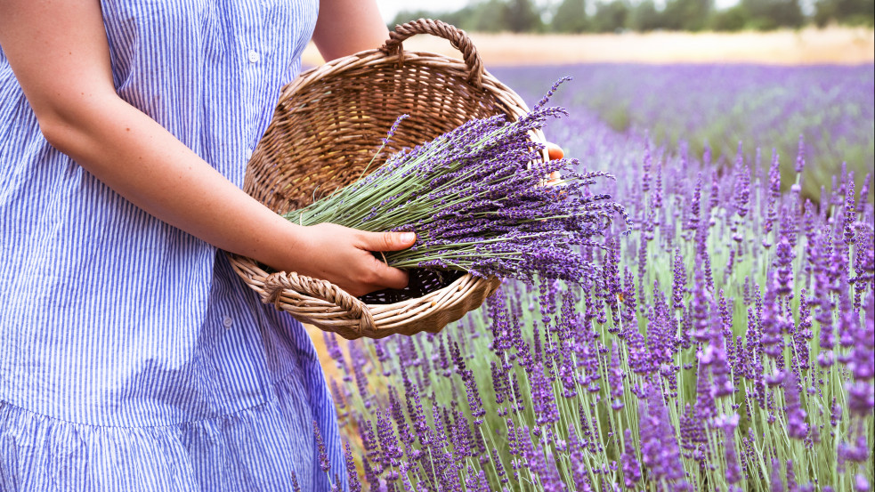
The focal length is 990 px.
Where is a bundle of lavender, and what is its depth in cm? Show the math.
Location: (478, 204)
Opposite edges: (291, 212), (622, 209)
Size in the image = sqrt((622 - 291)^2 + (212 - 209)^2) = 331 px
True size ≈ 32.5 cm
Distance from the camera = focal length * true size / size in the image = 990 * 32.5 / 331 = 97.2 cm
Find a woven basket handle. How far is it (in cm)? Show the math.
Location: (318, 293)
Opposite edges: (265, 278), (373, 317)
Size in the image = sqrt((373 - 265)^2 + (317 - 278)^2) = 115 px
True size ≈ 10.0 cm
Distance from the camera = focal length * true size / size in the image = 990 * 10.0 / 115 = 86.1 cm
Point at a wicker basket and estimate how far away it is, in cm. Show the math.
Location: (343, 149)
Opposite edges: (316, 326), (420, 19)
Size in the image = sqrt((420 - 316)^2 + (326 - 19)^2) = 324 px
True size ≈ 36.8 cm
Distance from the camera = focal length * true size / size in the image = 990 * 36.8 / 324 = 112.4 cm
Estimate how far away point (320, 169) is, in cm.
119.6
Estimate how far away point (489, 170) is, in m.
0.96
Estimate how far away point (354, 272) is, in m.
0.92
